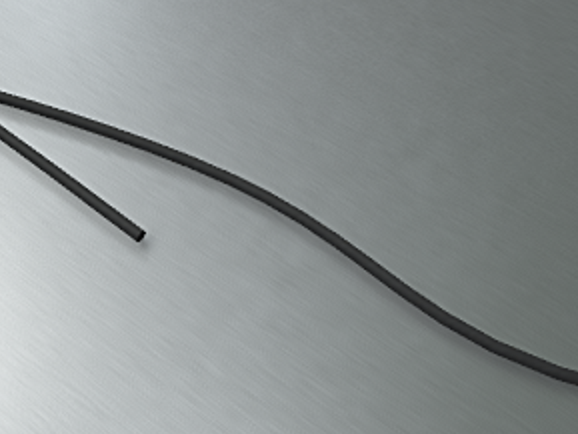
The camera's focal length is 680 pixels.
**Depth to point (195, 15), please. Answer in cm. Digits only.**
45.4

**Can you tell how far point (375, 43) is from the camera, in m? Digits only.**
0.465

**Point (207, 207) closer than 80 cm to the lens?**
yes

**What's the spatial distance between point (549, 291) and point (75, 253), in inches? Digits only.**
9.6

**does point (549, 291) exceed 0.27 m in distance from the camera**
yes

